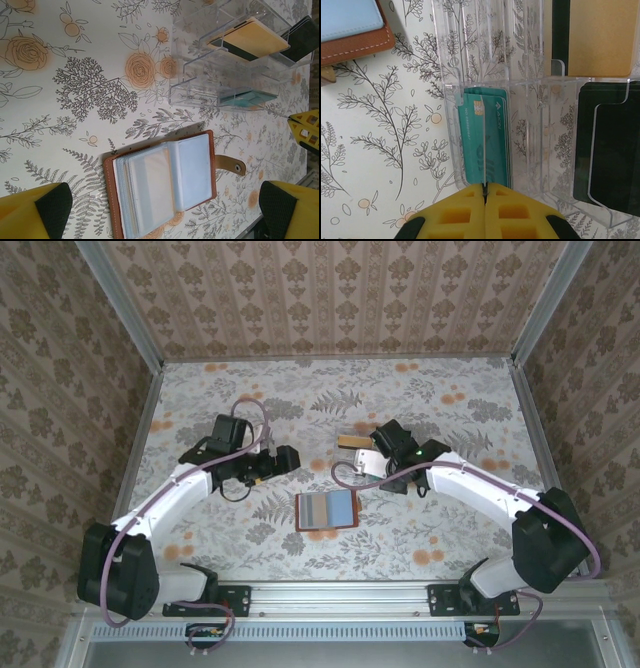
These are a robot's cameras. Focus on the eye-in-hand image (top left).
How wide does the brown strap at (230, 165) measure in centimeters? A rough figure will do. 2 centimeters
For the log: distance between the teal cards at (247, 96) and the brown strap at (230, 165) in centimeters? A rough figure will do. 10 centimeters
